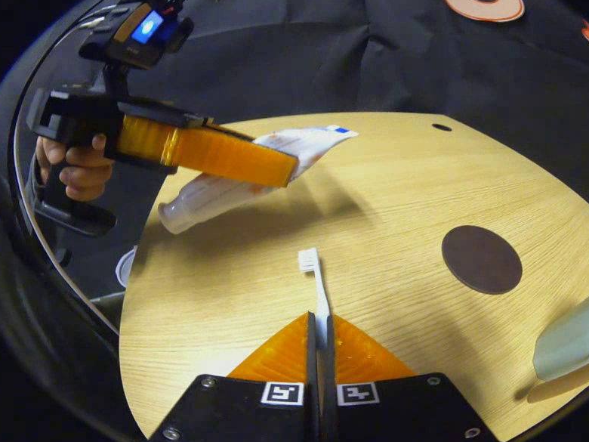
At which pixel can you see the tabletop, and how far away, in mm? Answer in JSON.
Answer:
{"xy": [376, 187], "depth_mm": 269}

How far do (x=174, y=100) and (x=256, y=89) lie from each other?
0.276 m

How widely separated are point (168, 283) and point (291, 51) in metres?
0.796

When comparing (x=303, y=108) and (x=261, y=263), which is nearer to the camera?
(x=261, y=263)

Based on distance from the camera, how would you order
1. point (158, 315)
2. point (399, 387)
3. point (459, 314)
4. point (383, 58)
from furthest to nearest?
point (383, 58) > point (158, 315) > point (459, 314) > point (399, 387)

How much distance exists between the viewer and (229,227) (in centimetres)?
23.0

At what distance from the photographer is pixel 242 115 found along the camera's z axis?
74.5 centimetres

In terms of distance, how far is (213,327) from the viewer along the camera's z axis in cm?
14.3

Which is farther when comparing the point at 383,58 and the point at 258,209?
the point at 383,58

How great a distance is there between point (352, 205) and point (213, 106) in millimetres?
694

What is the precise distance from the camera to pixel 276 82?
0.676 meters

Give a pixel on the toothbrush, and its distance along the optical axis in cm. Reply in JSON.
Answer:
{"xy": [318, 289], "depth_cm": 15.8}

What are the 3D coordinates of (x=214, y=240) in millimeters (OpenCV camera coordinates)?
(-74, 21, 216)

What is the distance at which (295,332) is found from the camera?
11.7 centimetres

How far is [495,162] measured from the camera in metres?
0.311

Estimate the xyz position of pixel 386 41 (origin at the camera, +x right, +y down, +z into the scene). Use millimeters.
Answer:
(262, -623, 501)

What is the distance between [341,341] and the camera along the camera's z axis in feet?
0.352

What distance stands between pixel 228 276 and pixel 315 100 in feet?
2.572

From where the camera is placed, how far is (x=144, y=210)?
0.768 meters
